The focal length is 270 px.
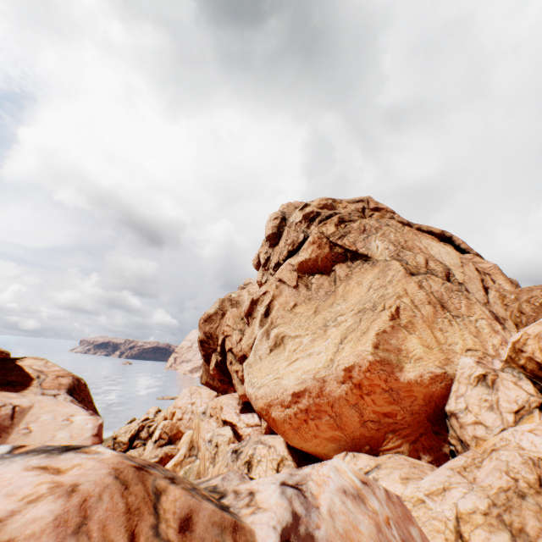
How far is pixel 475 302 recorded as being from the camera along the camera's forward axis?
63.8 ft

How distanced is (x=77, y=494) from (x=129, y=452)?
164 ft

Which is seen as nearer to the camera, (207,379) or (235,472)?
(235,472)

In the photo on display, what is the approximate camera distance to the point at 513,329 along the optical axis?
1909 centimetres

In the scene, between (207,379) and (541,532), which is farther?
(207,379)

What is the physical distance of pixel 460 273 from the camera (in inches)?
882

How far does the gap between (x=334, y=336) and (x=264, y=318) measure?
20.1 ft

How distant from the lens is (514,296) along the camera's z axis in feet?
68.6

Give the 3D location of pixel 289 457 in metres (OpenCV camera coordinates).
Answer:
(1.06, 10.89, 15.80)

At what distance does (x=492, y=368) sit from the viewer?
13773mm

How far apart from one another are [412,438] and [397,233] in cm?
1716

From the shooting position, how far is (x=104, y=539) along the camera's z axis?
2.58m

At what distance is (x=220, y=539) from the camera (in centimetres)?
327

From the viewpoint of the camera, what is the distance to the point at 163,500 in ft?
10.6

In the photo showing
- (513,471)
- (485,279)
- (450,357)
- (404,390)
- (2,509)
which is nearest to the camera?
(2,509)

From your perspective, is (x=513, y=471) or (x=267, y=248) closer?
(x=513, y=471)

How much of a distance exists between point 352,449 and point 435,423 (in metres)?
4.60

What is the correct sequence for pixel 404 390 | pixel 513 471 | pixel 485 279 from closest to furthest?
pixel 513 471
pixel 404 390
pixel 485 279

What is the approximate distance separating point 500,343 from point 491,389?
17.3 feet

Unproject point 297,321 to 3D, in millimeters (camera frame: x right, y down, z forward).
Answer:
(1941, 3666, 19719)

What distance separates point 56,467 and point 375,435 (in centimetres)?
1524

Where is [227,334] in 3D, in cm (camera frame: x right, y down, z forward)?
(-421, 609, 2617)

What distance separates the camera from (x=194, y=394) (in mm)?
49594
